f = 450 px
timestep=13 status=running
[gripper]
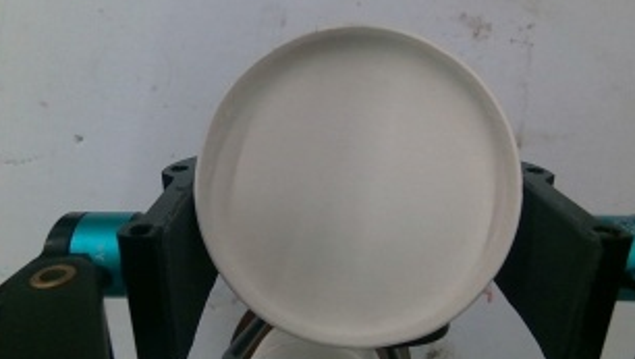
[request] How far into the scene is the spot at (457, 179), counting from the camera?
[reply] Approx. 7.9 cm.
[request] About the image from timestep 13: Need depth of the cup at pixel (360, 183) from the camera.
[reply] Approx. 8.0 cm.
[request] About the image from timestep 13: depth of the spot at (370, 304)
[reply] Approx. 7.7 cm.
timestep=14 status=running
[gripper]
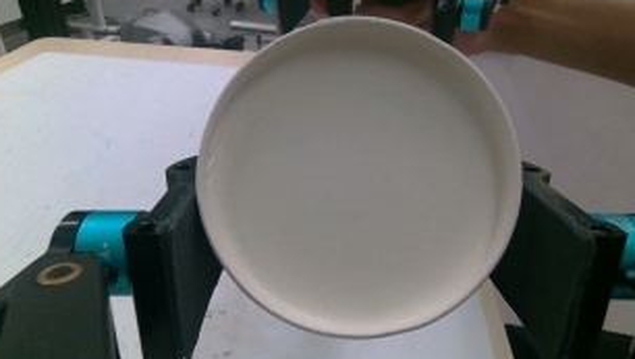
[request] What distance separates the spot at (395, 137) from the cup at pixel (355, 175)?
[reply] Approx. 1.0 cm.
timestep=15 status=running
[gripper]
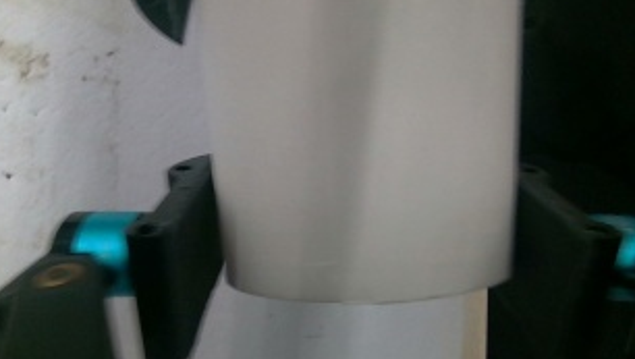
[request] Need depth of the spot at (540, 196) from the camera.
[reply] Approx. 8.0 cm.
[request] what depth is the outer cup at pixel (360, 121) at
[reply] Approx. 6.9 cm.
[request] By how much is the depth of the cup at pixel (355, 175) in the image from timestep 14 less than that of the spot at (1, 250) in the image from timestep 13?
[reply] 19.9 cm.
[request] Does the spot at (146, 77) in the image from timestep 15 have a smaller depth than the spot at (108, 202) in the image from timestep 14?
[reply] Yes.
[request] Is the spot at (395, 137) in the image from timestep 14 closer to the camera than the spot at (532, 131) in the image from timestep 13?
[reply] Yes.
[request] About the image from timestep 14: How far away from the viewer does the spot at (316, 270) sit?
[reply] Approx. 7.9 cm.
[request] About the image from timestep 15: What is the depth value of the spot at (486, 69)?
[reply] Approx. 7.2 cm.
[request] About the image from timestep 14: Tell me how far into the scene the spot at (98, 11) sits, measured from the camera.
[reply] Approx. 247.5 cm.
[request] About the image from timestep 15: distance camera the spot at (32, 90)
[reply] Approx. 16.8 cm.
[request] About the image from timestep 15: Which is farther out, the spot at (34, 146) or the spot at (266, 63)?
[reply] The spot at (34, 146).
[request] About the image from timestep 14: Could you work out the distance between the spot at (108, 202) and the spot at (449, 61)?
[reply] Approx. 31.5 cm.
